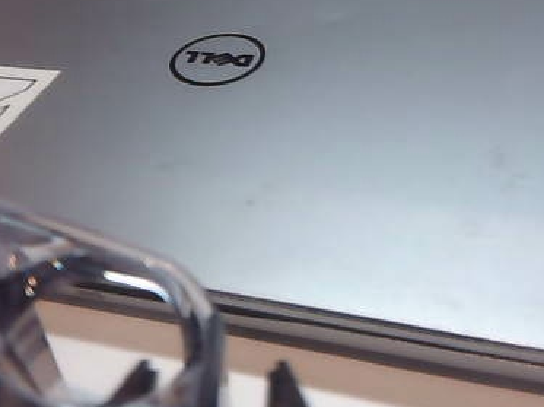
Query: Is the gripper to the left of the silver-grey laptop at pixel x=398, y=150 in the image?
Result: yes
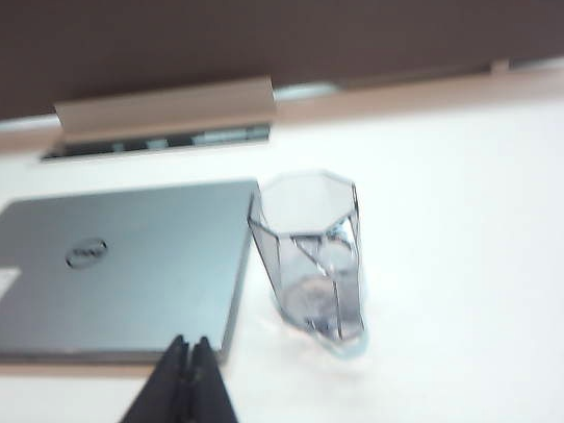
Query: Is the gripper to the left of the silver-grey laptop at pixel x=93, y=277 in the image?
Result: no
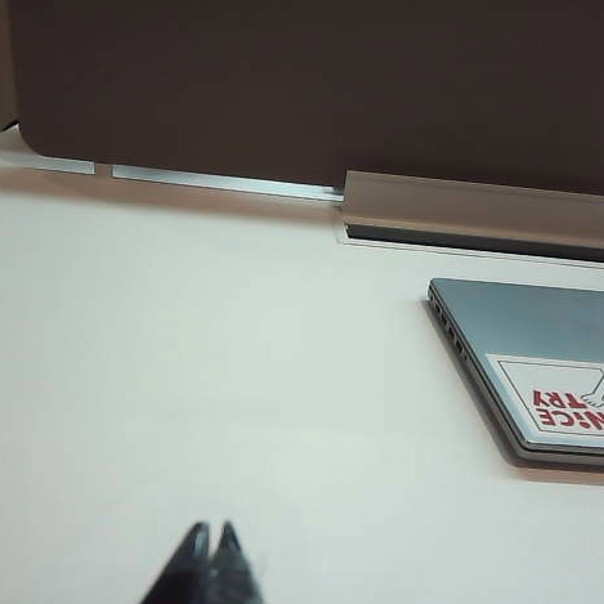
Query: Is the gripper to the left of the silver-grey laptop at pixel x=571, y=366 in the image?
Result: yes
